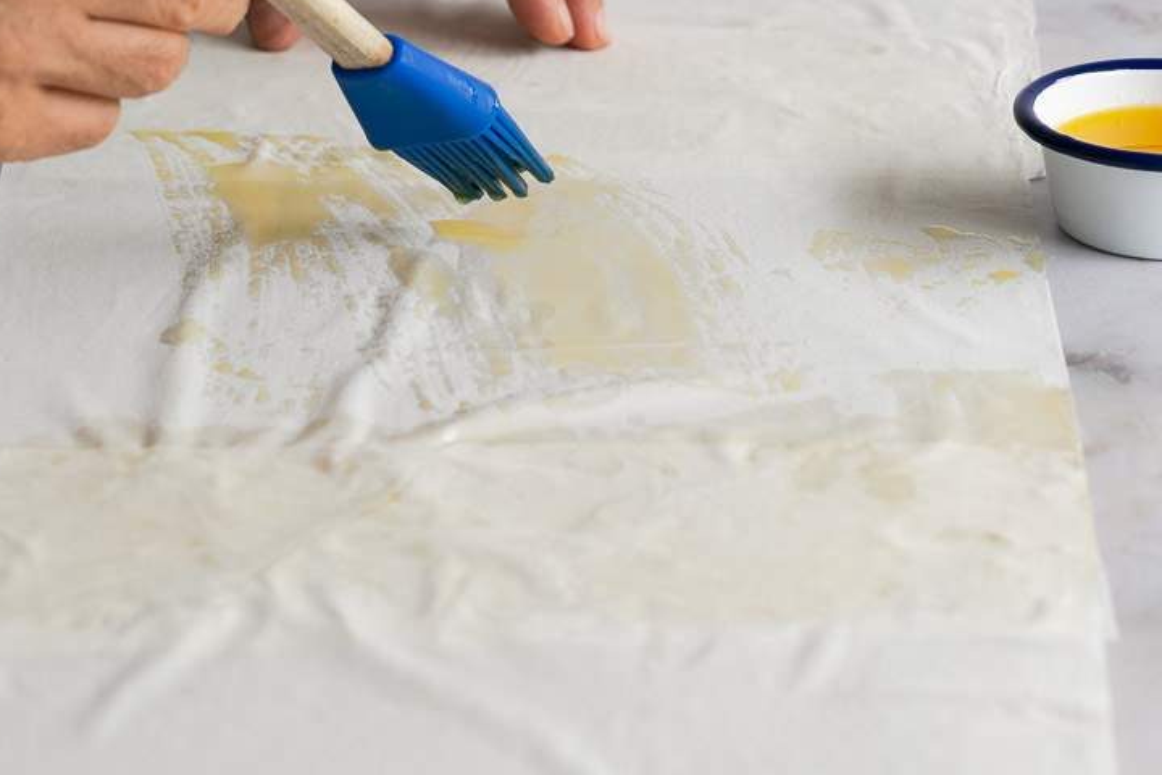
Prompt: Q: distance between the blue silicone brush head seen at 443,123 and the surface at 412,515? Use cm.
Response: 13 cm

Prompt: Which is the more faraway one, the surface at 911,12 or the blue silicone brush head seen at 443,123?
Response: the surface at 911,12

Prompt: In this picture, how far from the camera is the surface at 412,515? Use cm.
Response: 82 cm

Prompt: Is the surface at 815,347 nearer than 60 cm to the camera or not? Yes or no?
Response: no

